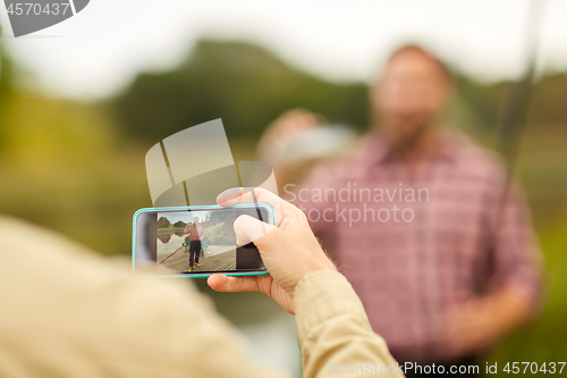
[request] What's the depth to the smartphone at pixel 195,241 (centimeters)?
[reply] approx. 53.9cm
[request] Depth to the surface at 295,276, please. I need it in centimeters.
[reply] approx. 48.8cm
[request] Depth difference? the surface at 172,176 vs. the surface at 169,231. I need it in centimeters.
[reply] approx. 9.7cm
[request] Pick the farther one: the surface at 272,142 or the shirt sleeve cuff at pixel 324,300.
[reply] the surface at 272,142
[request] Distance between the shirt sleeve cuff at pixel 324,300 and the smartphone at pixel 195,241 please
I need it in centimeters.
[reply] approx. 17.9cm
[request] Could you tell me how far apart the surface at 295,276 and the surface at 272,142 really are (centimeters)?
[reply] approx. 30.4cm
